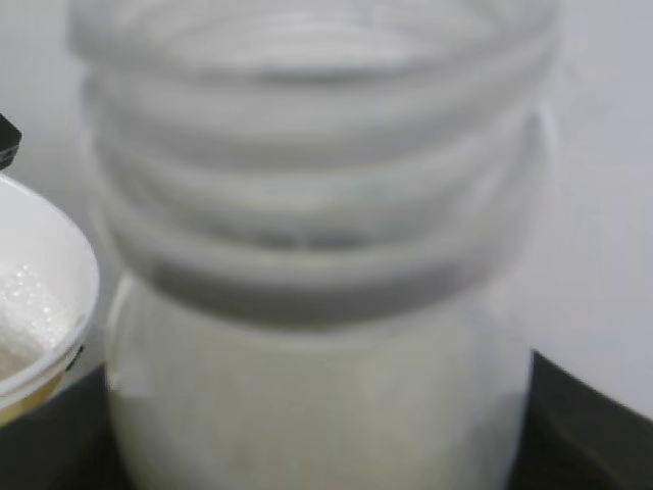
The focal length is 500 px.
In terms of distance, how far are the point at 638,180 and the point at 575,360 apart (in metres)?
0.132

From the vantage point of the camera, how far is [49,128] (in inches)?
13.54

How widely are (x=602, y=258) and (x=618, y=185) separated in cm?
5.0

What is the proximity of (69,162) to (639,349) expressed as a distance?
395 millimetres

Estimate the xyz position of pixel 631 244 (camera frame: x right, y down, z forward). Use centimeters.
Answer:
(19.6, 1.2, 32.7)

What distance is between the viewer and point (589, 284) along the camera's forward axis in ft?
1.127

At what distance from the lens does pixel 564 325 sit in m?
0.358

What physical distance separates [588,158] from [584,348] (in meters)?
0.132

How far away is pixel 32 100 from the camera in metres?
0.353

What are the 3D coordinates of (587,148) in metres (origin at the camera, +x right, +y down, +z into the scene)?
(0.171, -0.052, 0.334)

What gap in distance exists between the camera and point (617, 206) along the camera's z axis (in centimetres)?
32.9

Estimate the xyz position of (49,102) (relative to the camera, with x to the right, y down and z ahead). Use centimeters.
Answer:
(-19.8, -8.8, 35.8)

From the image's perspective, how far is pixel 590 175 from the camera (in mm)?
334

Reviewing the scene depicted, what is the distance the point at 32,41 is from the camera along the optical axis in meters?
0.390

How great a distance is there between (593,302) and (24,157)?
0.386 meters

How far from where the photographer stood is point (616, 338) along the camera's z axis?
340mm

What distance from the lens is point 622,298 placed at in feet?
1.095
